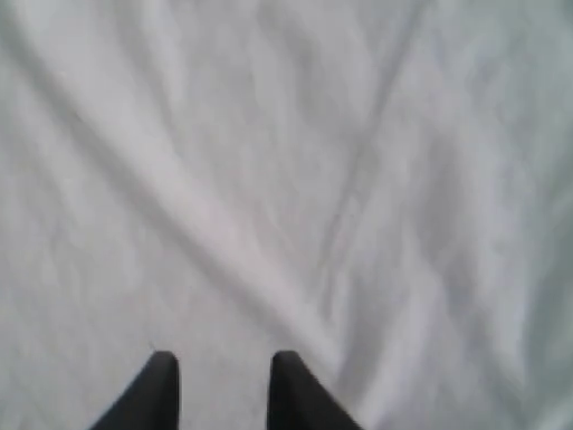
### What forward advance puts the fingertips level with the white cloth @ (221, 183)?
Approx. 5.5 in.

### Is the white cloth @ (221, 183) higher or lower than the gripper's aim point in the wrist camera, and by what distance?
0.4 in up.

